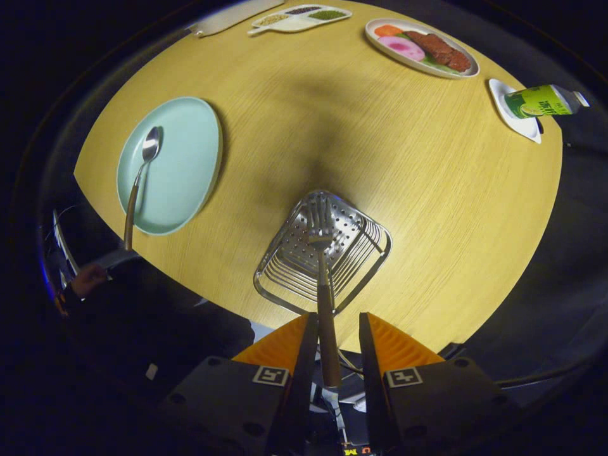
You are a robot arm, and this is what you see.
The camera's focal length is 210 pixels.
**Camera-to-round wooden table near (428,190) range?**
21.6 centimeters

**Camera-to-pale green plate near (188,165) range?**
23.4 centimeters

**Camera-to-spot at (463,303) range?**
24.2 centimeters

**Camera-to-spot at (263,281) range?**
26.2 centimeters

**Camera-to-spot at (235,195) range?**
24.2 centimeters

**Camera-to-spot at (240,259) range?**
25.9 centimeters

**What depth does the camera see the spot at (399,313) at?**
25.6 centimeters

